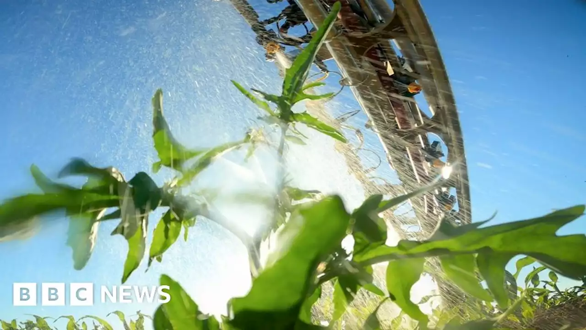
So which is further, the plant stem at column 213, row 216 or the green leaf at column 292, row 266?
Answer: The plant stem is the more distant one.
